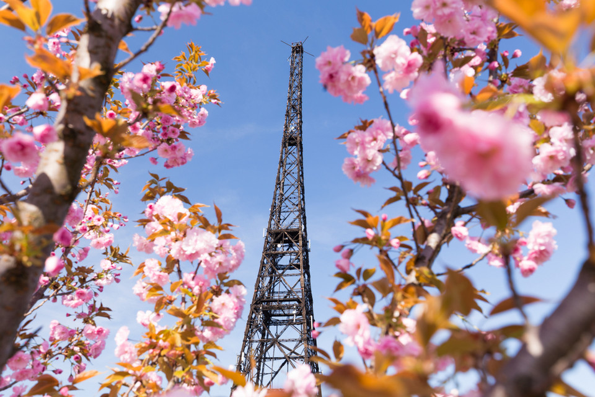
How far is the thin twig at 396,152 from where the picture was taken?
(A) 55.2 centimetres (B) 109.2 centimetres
A
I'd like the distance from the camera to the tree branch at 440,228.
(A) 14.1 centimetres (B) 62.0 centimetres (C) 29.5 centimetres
B
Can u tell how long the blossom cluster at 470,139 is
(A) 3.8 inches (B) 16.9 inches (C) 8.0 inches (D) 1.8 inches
A
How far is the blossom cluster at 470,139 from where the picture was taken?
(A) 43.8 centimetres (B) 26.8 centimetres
B
